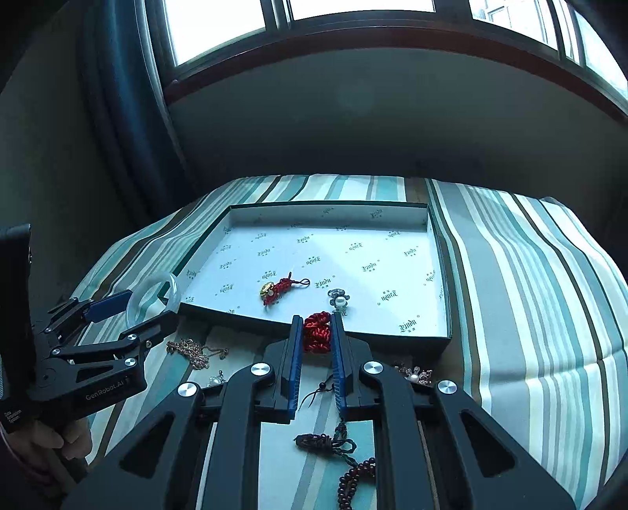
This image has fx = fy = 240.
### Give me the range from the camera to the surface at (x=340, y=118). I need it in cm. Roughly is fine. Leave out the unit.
64

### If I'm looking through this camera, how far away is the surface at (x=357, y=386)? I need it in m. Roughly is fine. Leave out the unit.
0.07

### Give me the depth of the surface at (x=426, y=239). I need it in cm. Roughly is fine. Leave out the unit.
31

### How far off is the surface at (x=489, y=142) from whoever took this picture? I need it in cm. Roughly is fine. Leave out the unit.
53

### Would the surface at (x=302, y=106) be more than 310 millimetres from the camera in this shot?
Yep

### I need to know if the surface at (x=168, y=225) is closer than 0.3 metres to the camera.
Nope

